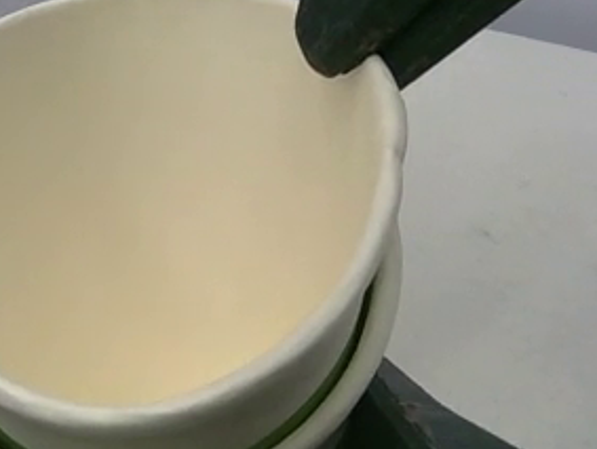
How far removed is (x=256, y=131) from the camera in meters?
0.155

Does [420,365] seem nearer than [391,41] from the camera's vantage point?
No

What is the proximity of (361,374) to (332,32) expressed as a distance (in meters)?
0.049

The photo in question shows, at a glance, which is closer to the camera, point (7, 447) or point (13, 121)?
point (7, 447)

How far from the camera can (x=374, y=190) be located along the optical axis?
0.114m

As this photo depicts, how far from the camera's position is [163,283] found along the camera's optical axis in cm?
17.4

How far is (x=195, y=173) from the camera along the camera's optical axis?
0.540 ft

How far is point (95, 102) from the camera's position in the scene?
15.5 centimetres

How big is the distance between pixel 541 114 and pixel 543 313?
0.198m

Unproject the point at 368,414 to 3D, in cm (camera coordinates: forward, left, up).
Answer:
(11.8, -1.0, -2.7)

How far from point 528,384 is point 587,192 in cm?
16.2

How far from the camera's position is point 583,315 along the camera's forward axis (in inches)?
17.65

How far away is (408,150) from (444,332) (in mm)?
175

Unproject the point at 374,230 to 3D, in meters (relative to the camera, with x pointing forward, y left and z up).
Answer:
(0.106, -0.009, -0.001)

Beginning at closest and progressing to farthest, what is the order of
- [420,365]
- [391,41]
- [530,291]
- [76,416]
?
[76,416] < [391,41] < [420,365] < [530,291]

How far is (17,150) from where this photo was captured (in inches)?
5.78

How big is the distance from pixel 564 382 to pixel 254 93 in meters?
0.310

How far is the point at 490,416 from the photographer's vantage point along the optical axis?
40.2 centimetres

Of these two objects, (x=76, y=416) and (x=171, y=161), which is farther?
(x=171, y=161)

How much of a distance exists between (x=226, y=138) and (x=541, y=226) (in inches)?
15.03

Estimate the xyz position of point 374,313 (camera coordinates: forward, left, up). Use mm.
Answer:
(121, -11, -13)

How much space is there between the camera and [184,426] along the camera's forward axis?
9.5 centimetres

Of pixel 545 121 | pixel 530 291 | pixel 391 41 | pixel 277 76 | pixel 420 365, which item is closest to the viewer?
pixel 391 41
